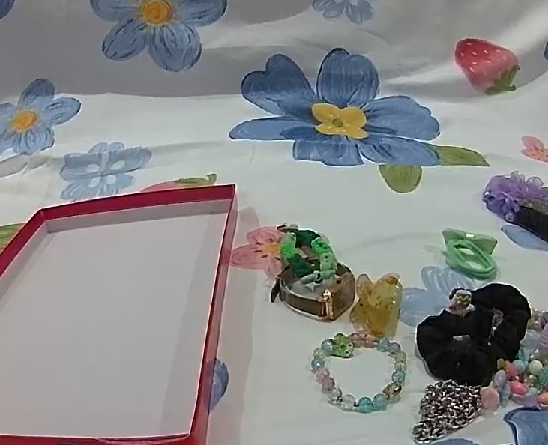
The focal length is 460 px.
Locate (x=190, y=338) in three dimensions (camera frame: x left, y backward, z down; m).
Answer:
(0.056, -0.294, 0.075)

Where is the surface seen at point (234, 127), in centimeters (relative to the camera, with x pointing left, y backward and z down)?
(5.1, -59.5, -12.5)

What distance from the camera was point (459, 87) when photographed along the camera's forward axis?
672 mm

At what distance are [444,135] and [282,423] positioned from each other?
514 mm

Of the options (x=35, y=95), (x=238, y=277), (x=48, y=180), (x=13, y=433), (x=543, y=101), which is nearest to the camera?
(x=13, y=433)

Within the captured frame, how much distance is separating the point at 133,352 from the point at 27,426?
0.282 feet

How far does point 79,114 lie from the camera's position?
575 millimetres

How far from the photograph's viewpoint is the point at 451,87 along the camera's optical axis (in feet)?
2.206

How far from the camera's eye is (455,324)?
278 millimetres

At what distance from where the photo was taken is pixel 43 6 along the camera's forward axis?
0.530m

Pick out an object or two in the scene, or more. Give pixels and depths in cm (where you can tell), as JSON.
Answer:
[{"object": "flowered bedsheet", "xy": [174, 124], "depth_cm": 59.0}, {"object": "pastel bead bracelet", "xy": [360, 369]}]

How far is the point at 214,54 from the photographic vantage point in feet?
2.001

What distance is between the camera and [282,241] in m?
0.380

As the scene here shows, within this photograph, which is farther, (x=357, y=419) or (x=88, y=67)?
(x=88, y=67)

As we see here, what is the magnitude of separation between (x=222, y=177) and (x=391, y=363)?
0.944 ft

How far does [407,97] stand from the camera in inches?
26.47

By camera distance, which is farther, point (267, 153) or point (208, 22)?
point (208, 22)

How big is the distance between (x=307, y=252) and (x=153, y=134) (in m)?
0.308
